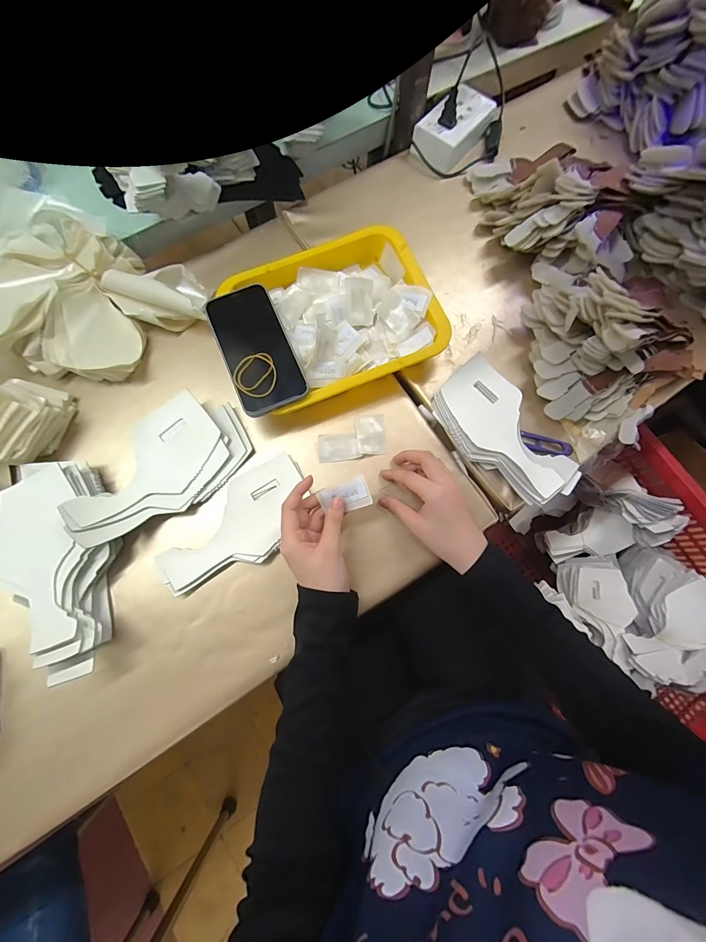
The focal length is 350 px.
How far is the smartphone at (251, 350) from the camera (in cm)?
41.1
